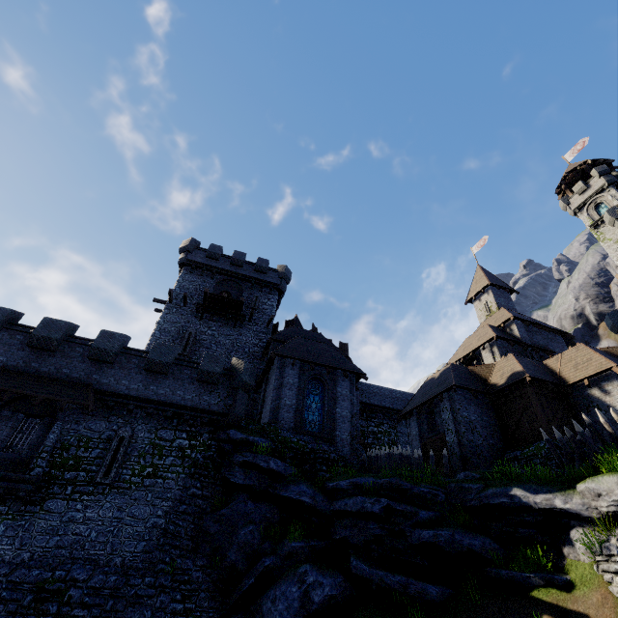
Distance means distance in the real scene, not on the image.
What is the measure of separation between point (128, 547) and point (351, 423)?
43.3 ft

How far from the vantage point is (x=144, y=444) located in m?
16.3

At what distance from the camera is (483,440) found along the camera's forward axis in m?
19.6

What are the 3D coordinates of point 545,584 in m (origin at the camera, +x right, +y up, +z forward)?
(7.89, -9.21, 10.32)

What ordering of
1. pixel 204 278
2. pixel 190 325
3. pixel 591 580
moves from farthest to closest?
pixel 204 278
pixel 190 325
pixel 591 580

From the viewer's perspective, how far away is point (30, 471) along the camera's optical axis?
14180 millimetres

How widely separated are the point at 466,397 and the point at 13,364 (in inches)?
1064

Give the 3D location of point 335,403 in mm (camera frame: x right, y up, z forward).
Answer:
(1817, -6441, 21141)

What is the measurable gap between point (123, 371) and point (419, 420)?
68.7 ft

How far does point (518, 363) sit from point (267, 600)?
19806 mm

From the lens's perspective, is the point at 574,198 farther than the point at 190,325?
Yes

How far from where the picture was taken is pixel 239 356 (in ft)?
88.9

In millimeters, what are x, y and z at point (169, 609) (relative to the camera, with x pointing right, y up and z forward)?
(-5796, -12495, 12836)

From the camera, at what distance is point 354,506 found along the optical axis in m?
13.6

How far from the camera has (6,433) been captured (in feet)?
49.6

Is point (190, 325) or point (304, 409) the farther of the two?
point (190, 325)

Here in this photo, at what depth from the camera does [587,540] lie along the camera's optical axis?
10195 mm

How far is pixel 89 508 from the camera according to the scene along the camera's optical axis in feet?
46.7

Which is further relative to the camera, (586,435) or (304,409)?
(304,409)

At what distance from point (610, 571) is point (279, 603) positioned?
11.0 metres

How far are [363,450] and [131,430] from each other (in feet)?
57.7

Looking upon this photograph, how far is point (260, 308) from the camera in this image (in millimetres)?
30797

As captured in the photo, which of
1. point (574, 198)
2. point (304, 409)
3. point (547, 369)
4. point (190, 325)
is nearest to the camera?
point (304, 409)
